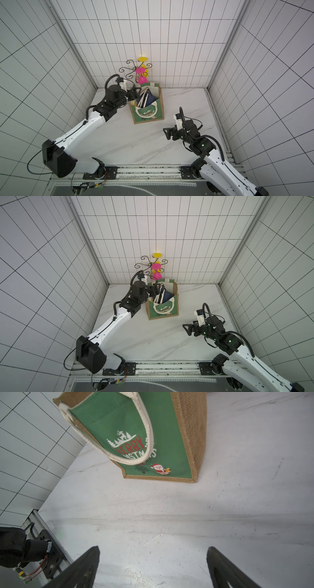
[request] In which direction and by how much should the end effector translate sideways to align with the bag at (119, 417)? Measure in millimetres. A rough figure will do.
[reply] 61mm to the left
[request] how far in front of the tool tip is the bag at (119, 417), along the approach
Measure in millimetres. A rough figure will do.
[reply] 162mm
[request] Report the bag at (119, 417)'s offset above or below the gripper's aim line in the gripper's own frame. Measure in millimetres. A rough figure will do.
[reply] 108mm up
